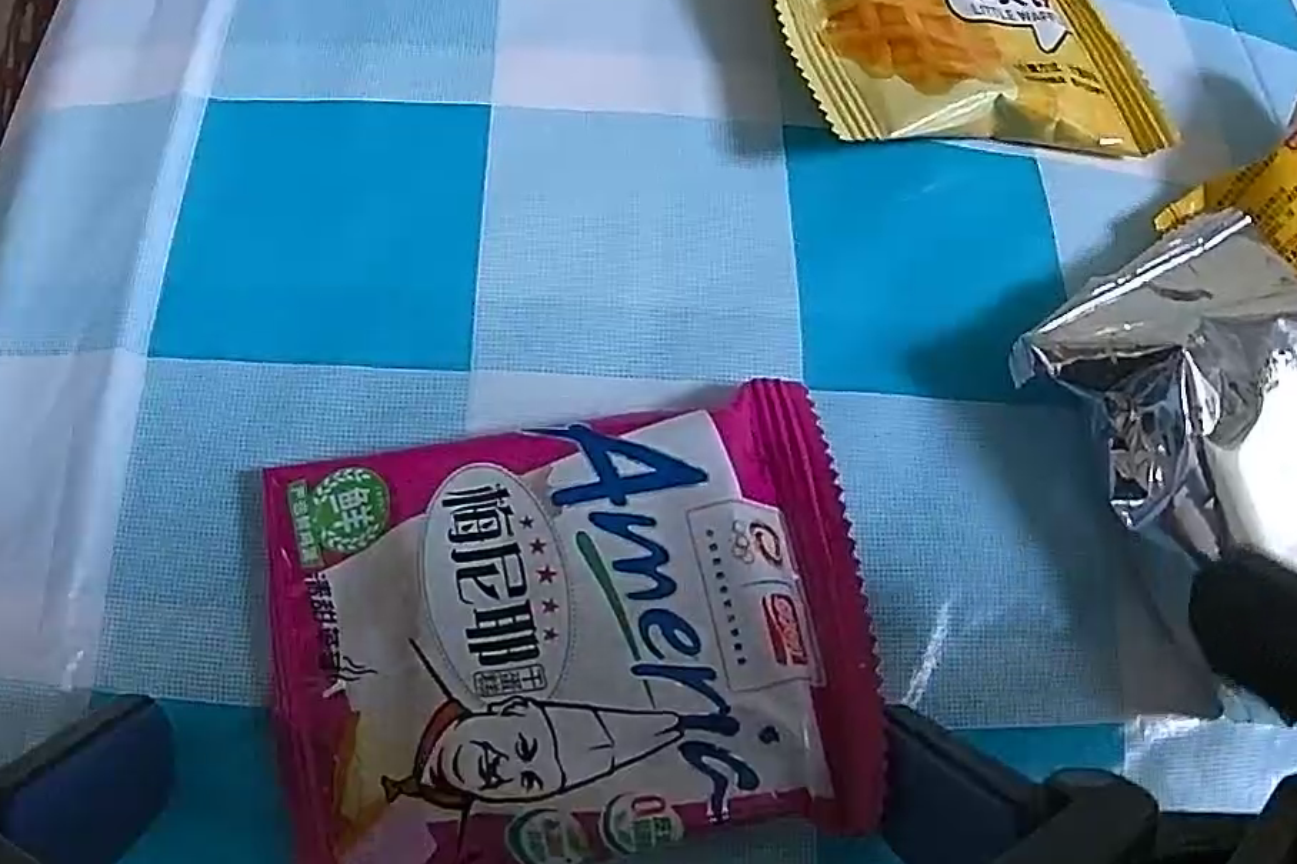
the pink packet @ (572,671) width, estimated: 84 mm
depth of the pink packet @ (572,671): 138 mm
